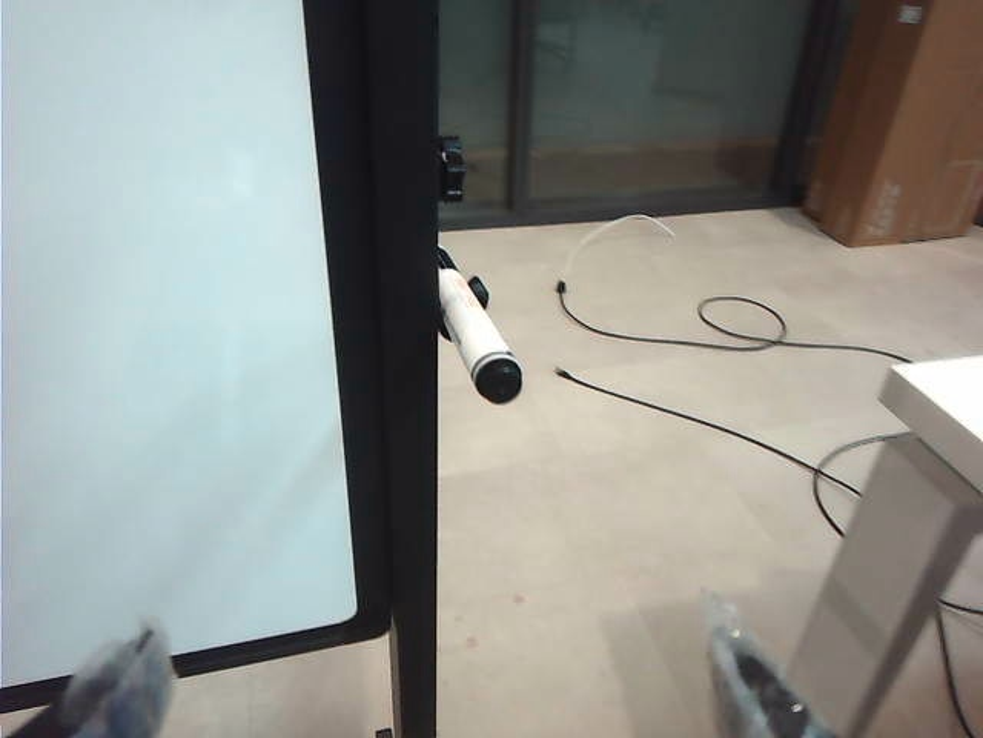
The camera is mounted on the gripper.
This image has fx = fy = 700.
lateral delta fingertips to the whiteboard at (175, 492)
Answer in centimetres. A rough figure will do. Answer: 12 centimetres left
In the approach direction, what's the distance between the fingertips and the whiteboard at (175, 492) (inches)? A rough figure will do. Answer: approx. 6 inches
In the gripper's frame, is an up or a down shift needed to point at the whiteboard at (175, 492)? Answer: down
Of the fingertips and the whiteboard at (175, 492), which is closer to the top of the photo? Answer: the whiteboard at (175, 492)
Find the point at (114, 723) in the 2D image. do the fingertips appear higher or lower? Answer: higher
